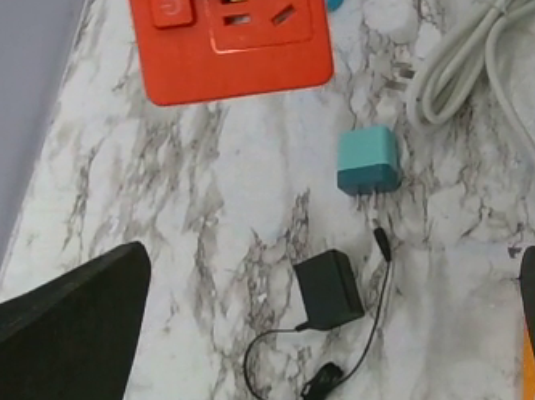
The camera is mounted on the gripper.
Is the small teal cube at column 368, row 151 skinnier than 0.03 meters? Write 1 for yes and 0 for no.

0

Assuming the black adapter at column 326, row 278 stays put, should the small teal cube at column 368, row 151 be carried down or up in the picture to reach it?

down

